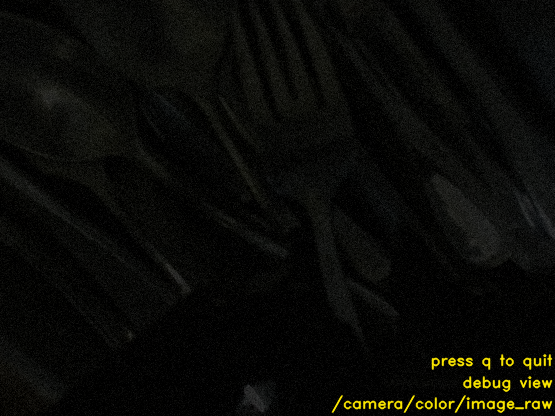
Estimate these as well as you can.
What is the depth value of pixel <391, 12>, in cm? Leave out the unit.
15.9
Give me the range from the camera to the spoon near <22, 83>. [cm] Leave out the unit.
14.5
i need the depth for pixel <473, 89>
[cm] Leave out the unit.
16.6
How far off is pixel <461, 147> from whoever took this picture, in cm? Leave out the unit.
17.3
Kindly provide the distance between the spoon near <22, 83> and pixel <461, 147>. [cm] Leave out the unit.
13.3
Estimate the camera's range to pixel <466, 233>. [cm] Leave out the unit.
18.1
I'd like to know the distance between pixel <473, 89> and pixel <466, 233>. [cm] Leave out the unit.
4.7
